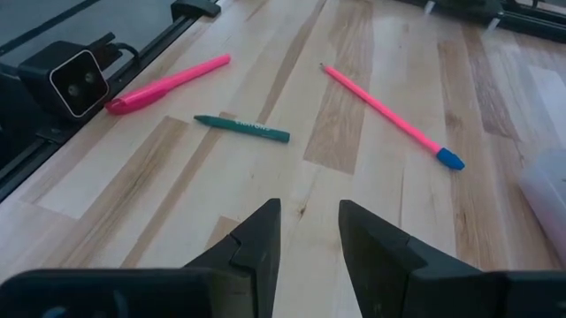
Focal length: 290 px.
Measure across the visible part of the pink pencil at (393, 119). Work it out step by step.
Real span ≈ 17.9 cm
Edges: (324, 70), (462, 168)
Apparent span = sqrt((462 - 324)^2 + (168 - 70)^2) = 169 px
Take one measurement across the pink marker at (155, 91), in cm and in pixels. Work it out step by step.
Real span ≈ 13.4 cm
Edges: (109, 111), (229, 61)
Apparent span = sqrt((229 - 109)^2 + (111 - 61)^2) = 130 px
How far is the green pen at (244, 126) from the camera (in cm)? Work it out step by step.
Real span ≈ 8.8 cm
Edges: (195, 116), (289, 137)
Apparent span = sqrt((289 - 195)^2 + (137 - 116)^2) = 96 px
Distance from the camera = focal length * real span / apparent span = 290 * 8.8 / 96 = 26.6 cm
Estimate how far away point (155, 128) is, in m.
0.252
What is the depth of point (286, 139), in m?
0.260
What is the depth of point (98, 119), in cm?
24.9
